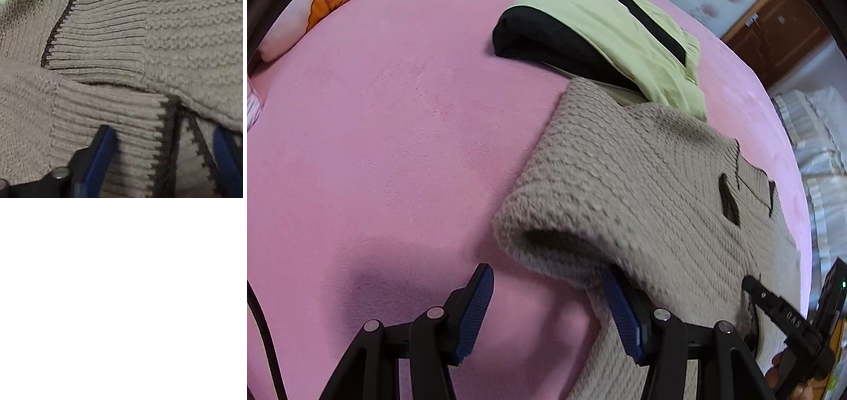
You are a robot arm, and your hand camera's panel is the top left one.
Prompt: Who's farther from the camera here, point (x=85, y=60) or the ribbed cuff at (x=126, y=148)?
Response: Point (x=85, y=60)

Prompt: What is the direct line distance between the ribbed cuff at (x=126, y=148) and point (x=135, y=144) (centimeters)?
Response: 0.6 centimeters

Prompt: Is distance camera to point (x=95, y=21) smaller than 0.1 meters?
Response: Nope

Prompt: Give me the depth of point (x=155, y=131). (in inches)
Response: 4.6 inches

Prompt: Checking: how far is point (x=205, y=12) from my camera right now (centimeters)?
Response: 12.8 centimeters

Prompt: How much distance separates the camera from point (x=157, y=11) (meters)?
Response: 0.145 meters

